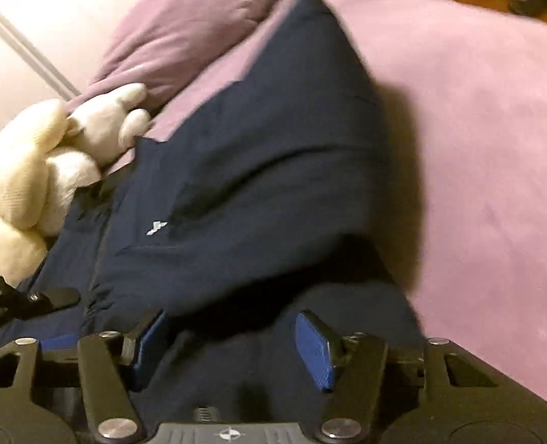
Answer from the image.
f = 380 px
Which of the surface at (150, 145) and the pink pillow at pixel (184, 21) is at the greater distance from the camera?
The pink pillow at pixel (184, 21).
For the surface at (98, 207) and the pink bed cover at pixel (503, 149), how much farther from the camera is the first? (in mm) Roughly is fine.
328 mm.
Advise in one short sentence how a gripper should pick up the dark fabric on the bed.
Pinch a raised fold firmly and lift slowly so the fabric doesn't slip or snag.
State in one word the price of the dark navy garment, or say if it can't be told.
Unknown
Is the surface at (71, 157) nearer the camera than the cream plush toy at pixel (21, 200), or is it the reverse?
The cream plush toy at pixel (21, 200).
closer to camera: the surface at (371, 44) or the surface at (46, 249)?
The surface at (371, 44).
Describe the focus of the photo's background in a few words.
Soft and slightly blurry
